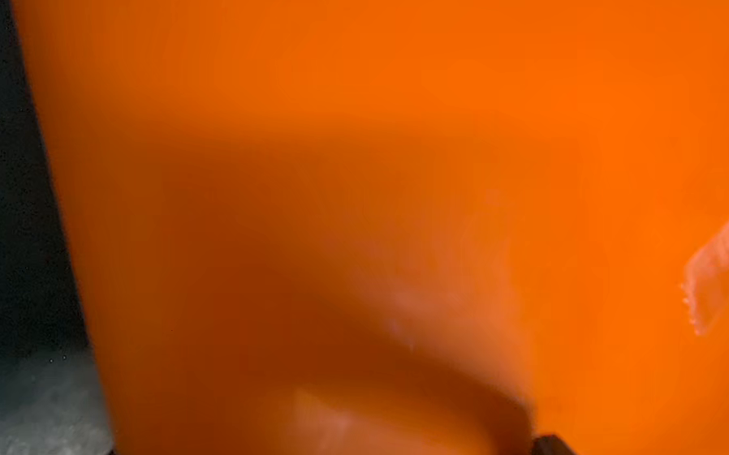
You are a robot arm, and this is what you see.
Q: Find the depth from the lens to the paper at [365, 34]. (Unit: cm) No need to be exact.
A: About 6cm from the camera.
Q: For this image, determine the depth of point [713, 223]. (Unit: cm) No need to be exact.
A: It's roughly 11cm from the lens.
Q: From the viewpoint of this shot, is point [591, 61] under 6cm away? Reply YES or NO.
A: NO
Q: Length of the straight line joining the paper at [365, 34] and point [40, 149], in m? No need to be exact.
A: 0.09m or so.
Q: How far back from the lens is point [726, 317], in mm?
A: I'd say 119mm.
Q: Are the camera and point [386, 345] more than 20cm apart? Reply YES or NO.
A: NO
